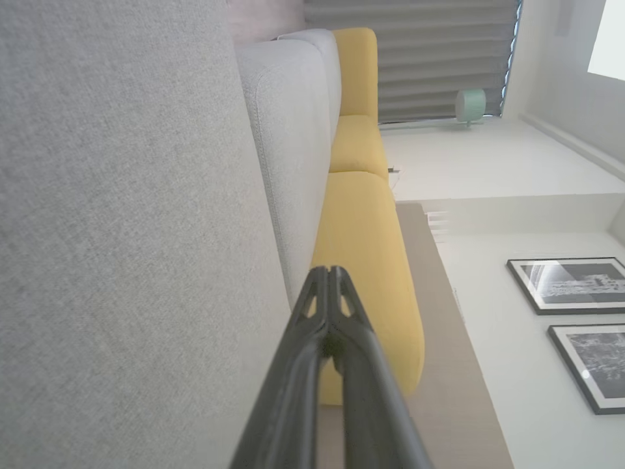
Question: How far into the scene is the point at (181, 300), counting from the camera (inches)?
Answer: 8.6 inches

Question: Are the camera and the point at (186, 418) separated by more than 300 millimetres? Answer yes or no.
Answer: no

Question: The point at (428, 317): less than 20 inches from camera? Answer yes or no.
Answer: no

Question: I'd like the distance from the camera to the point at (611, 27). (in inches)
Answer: 86.3 inches

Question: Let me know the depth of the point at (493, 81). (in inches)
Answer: 132.6 inches

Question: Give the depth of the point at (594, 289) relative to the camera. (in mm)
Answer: 1539 millimetres

